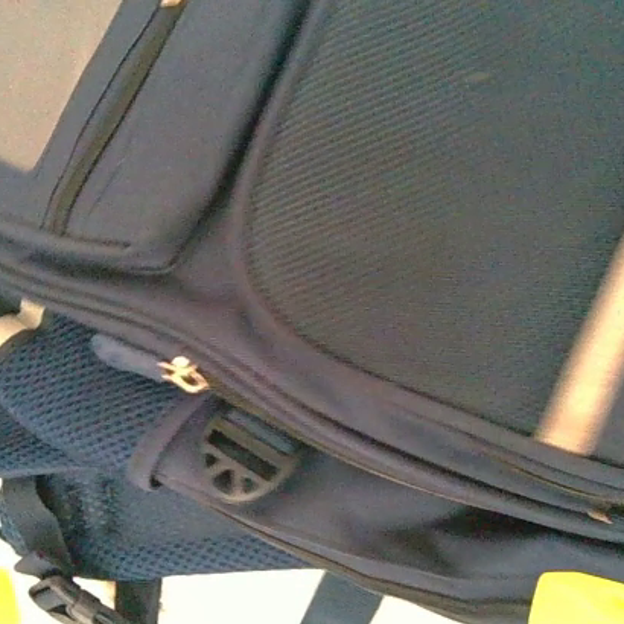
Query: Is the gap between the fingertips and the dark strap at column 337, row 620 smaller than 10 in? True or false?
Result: true
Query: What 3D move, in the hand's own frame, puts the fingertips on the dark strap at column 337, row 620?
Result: right: 0.9 in, down: 4.8 in, forward: 3.9 in
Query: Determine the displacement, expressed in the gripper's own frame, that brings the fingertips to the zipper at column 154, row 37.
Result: left: 1.5 in, up: 3.3 in, forward: 5.6 in
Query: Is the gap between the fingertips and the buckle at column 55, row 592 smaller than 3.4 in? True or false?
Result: false
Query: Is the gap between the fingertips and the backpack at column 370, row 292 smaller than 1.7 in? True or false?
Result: false
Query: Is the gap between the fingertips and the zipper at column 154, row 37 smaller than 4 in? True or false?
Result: false
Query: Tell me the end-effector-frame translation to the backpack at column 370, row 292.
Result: right: 1.0 in, up: 0.8 in, forward: 3.2 in
